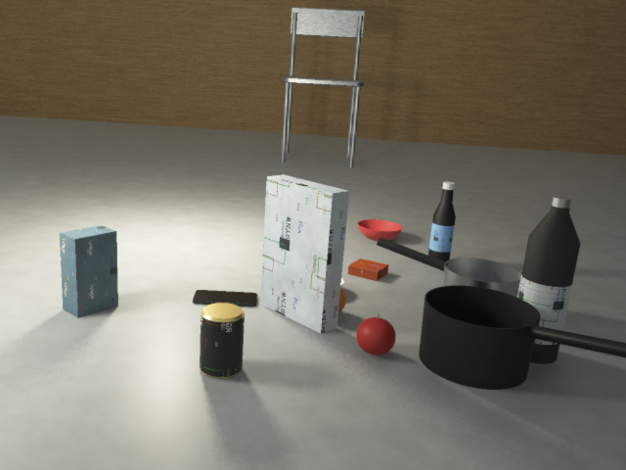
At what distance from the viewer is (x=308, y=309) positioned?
119.9 centimetres

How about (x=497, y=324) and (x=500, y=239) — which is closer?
(x=497, y=324)

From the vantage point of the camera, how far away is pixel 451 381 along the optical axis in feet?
3.425

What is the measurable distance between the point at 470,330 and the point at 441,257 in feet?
2.226

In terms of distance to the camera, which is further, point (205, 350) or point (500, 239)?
point (500, 239)

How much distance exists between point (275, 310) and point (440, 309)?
34.7 cm

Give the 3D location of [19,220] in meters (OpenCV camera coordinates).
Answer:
(-0.925, -0.045, 1.796)

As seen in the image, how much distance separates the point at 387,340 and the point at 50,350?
61.0 centimetres

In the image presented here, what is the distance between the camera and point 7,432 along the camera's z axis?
0.794 m

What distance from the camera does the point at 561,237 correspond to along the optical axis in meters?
1.080

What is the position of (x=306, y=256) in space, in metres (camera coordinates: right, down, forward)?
(-0.013, 0.042, 1.180)

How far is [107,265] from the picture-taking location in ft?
3.898

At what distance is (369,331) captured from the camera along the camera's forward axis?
42.84 inches

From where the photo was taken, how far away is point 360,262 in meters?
1.563

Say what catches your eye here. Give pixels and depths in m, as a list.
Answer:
- bottle [443, 225]: 1.645 m
- pot [492, 347]: 1.004 m
- bowl [379, 226]: 1.955 m
- can [221, 340]: 0.961 m

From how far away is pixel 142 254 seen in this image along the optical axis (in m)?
1.576

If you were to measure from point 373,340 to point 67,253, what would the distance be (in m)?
0.622
